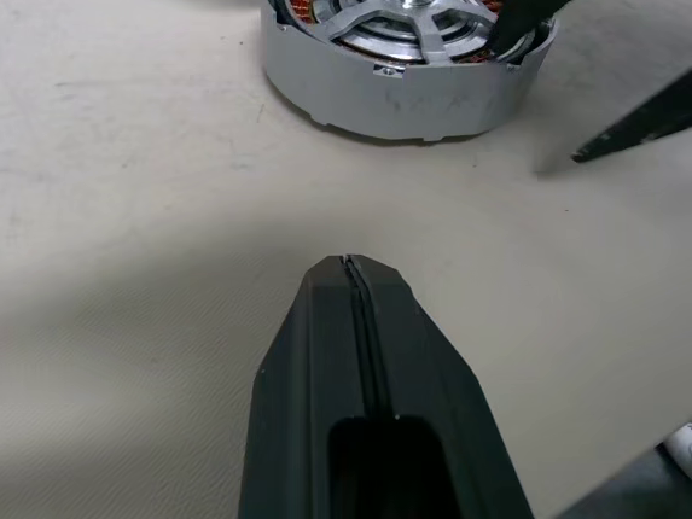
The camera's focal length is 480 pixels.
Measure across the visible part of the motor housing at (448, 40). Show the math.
Actual size ≈ 8.6 cm
Endpoints: (261, 35), (551, 44)
Size in pixels = √((551 − 261)² + (44 − 35)²) = 290 px
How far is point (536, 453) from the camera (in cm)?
9.4
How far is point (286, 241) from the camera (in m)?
0.123
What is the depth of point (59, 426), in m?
0.093
